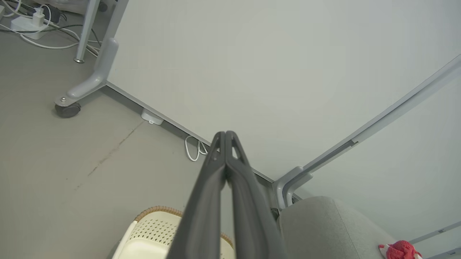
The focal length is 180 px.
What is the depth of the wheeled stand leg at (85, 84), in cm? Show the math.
Real size ≈ 29.9 cm
Opposite edges: (60, 116), (118, 46)
Size in pixels = sqrt((118 - 60)^2 + (116 - 46)^2) = 91 px
Distance = focal length * real size / size in pixels = 180 * 29.9 / 91 = 59.1 cm
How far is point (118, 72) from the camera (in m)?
0.661
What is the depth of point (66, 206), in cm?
41.7
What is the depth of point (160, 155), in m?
0.700
